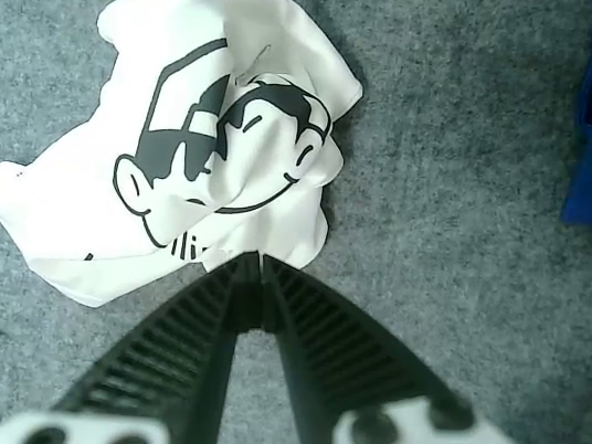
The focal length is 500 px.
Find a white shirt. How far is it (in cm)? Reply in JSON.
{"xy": [176, 102], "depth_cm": 19.3}
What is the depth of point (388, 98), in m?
0.260
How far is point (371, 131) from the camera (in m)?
0.263
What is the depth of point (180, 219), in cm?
21.1
